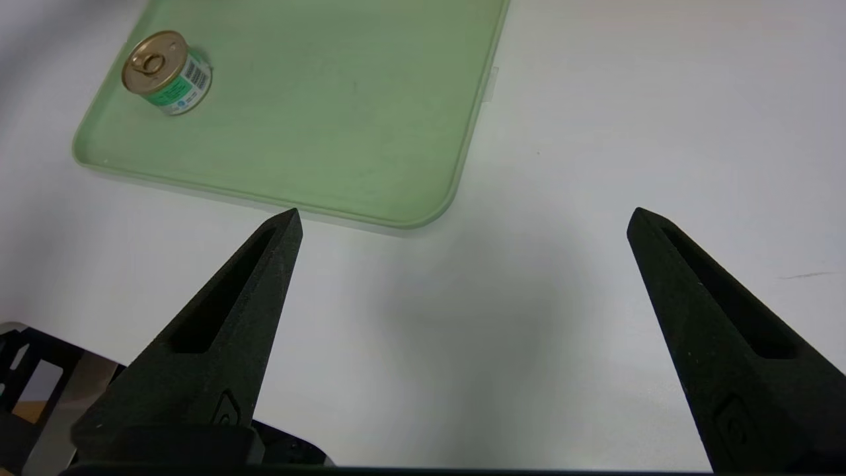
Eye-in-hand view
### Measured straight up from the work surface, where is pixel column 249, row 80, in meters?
approximately 0.000 metres

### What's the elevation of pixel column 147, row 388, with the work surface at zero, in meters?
approximately 0.208 metres

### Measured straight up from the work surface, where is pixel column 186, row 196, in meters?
approximately 0.000 metres

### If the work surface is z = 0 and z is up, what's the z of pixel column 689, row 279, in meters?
approximately 0.164 metres

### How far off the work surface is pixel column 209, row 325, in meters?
approximately 0.193 metres

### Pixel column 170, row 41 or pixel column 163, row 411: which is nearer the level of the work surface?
pixel column 170, row 41

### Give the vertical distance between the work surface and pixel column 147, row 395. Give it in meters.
approximately 0.208 metres

